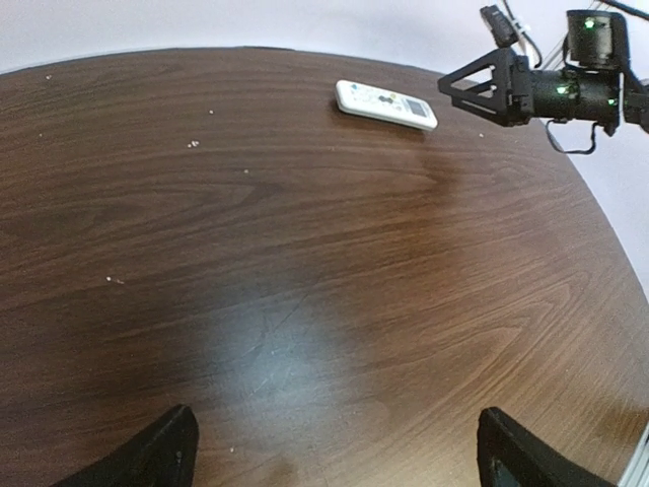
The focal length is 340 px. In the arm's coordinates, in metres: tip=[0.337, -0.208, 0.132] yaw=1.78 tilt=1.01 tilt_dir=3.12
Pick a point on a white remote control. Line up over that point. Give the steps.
White remote control: at (363, 100)
Going straight down, the gripper lands at: (269, 433)
Error right in the image ≈ 0.063 m
Error up in the image ≈ 0.328 m
Image right, in the arm's axes = (cos(yaw), sin(yaw)) = (cos(1.78), sin(1.78)) = (-0.208, 0.978)
Image up, in the arm's axes = (-sin(yaw), cos(yaw)) = (-0.978, -0.208)
Move = error right · image right + error up · image up = 0.063 · (-0.208, 0.978) + 0.328 · (-0.978, -0.208) = (-0.334, -0.007) m
New position = tip + move = (0.337, -0.208) + (-0.334, -0.007) = (0.003, -0.215) m
Distance to move = √((-0.334)² + (-0.007)²) = 0.334 m
Already lined up (within 0.02 m)? 0.334 ≥ 0.02, so no
